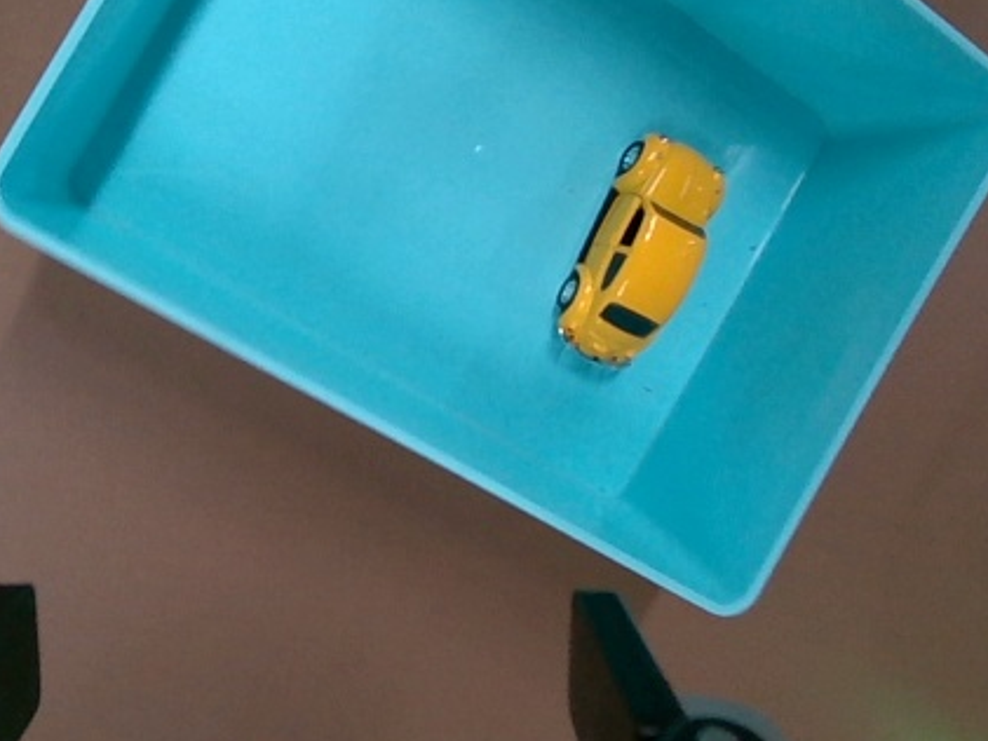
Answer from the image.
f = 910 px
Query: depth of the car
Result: 39.5 centimetres
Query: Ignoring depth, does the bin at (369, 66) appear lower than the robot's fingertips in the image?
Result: no
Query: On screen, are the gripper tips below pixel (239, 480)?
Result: yes
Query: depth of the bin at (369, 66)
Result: 39.8 centimetres
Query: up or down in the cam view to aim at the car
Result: up
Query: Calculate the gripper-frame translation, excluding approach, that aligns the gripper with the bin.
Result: 1.1 centimetres right / 12.5 centimetres up
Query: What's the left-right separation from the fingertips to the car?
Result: 12.9 centimetres right
